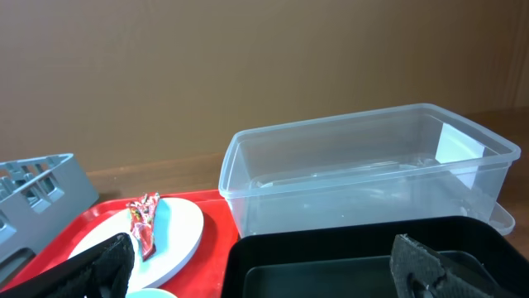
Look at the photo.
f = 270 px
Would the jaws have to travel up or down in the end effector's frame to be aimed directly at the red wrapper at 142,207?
Down.
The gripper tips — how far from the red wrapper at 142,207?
About 38.8 cm.
